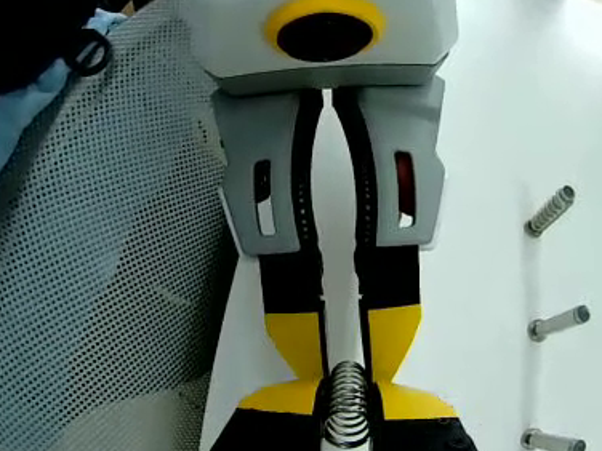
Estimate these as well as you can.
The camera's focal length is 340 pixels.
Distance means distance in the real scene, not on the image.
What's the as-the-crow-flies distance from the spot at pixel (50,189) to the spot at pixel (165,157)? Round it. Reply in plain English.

The spot at pixel (50,189) and the spot at pixel (165,157) sit about 0.09m from each other.

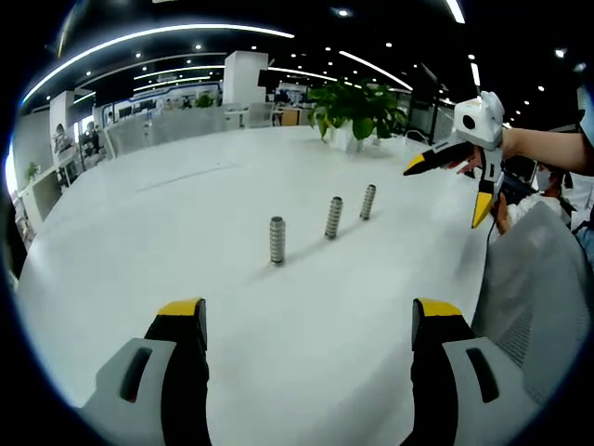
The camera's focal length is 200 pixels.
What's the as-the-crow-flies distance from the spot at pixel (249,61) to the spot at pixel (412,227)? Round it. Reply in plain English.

The spot at pixel (249,61) and the spot at pixel (412,227) sit about 5.53m from each other.

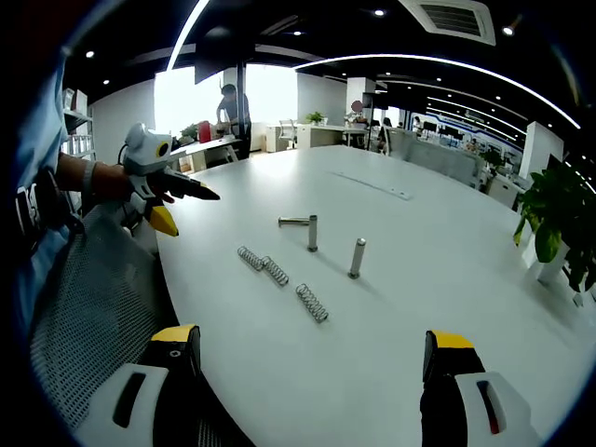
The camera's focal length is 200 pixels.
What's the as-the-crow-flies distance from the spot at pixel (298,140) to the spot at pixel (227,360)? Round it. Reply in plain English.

The spot at pixel (298,140) and the spot at pixel (227,360) sit about 4.18m from each other.

